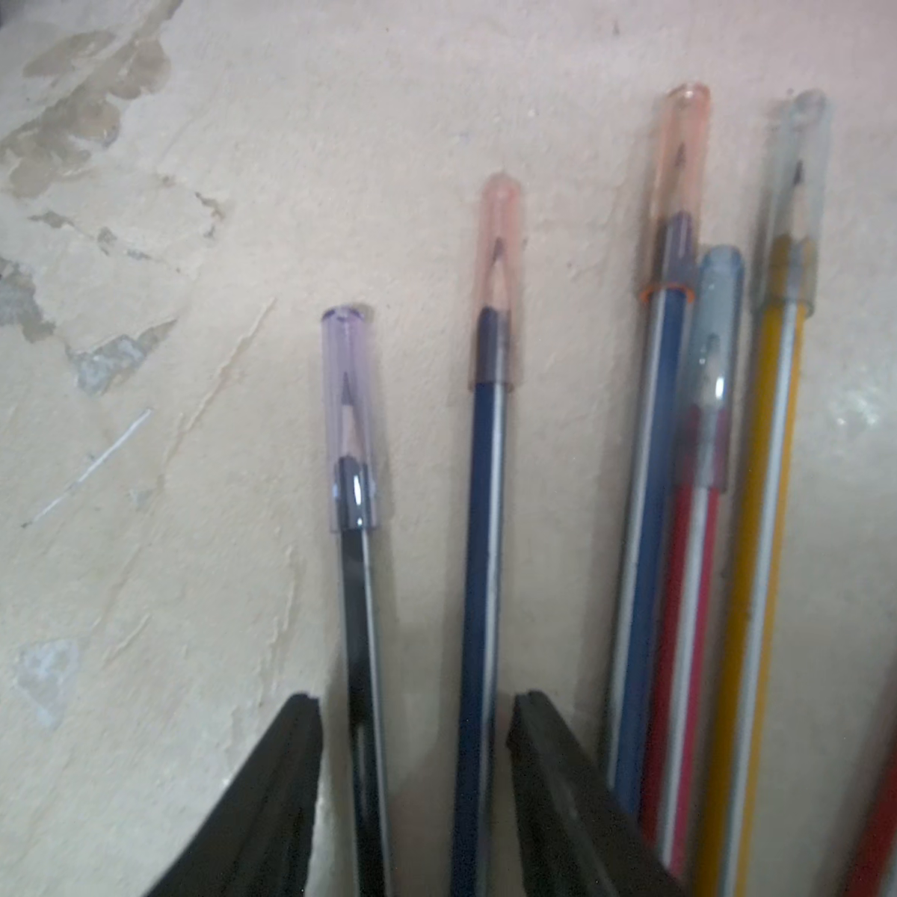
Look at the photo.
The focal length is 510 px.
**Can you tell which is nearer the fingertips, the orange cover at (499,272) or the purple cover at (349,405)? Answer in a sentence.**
For the orange cover at (499,272) versus the purple cover at (349,405), the item nearer the tool tip is the purple cover.

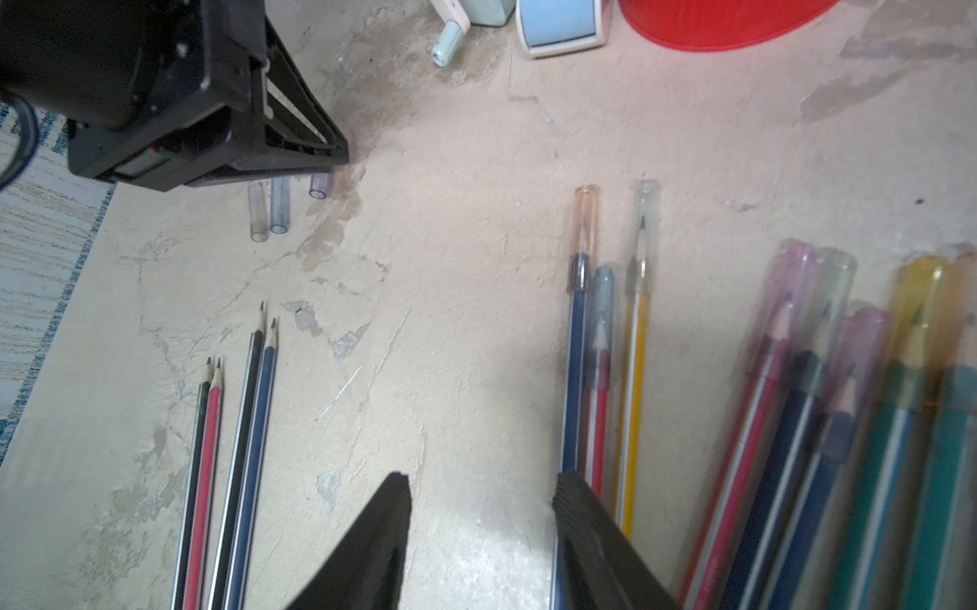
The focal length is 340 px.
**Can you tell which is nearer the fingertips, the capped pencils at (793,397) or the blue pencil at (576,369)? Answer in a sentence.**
For the capped pencils at (793,397) versus the blue pencil at (576,369), the item nearer the tool tip is the blue pencil.

